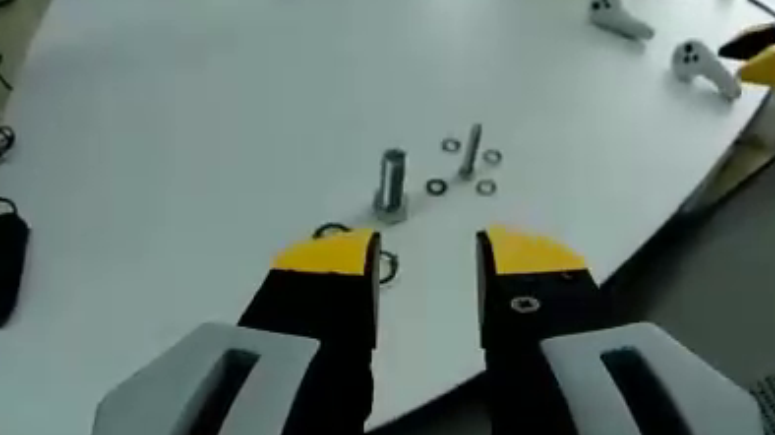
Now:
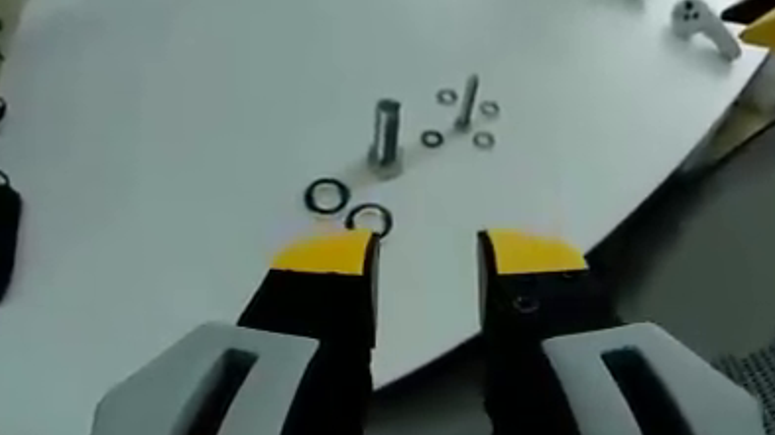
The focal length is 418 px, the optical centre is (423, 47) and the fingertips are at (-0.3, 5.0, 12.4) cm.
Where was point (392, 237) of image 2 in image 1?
[398, 280]
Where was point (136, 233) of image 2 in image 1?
[143, 265]
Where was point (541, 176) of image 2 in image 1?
[544, 220]
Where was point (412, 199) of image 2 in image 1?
[417, 244]
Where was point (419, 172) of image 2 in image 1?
[424, 218]
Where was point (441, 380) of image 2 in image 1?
[446, 415]
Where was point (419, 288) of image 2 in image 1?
[424, 327]
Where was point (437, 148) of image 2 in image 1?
[441, 195]
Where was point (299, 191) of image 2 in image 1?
[306, 234]
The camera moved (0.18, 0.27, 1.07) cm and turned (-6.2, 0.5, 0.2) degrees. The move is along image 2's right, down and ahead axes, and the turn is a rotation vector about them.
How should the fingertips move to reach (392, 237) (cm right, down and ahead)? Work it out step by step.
Same point in image 1: (398, 280)
Lens distortion: too large to triangulate
Depth by eye ≈ 28.2 cm
Right of the camera ≈ -2.2 cm
Down from the camera ≈ 13.8 cm
From the fingertips = (right, down, depth) − fingertips = (-2.2, 13.8, 28.2) − (-0.3, 5.0, 12.4) = (-1.9, 8.8, 15.8) cm
Is that point where the fingertips would close? no
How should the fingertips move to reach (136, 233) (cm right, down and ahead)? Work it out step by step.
Same point in image 1: (143, 265)
Lens distortion: too large to triangulate
Depth by eye ≈ 24.3 cm
Right of the camera ≈ -22.2 cm
Down from the camera ≈ 14.3 cm
From the fingertips = (right, down, depth) − fingertips = (-22.2, 14.3, 24.3) − (-0.3, 5.0, 12.4) = (-21.9, 9.3, 11.9) cm
Is that point where the fingertips would close? no
